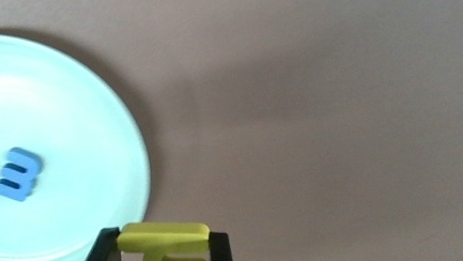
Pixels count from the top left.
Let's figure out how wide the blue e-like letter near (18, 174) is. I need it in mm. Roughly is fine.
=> 24 mm.
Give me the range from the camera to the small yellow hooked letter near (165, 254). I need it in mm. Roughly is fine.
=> 151 mm.
